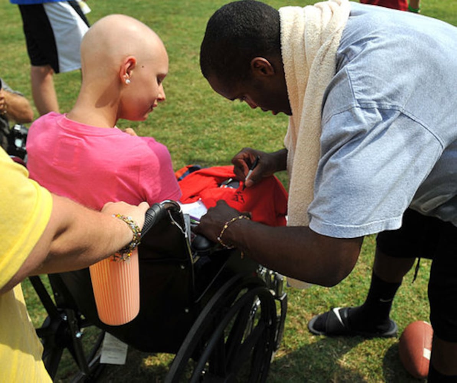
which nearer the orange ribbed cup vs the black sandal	The orange ribbed cup
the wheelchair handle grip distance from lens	5 ft
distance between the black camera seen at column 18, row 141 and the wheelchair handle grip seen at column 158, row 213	3 ft
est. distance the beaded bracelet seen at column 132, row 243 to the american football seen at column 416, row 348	4 ft
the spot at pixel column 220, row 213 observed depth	6 ft
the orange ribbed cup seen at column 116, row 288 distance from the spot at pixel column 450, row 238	3 ft
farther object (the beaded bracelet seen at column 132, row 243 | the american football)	The american football
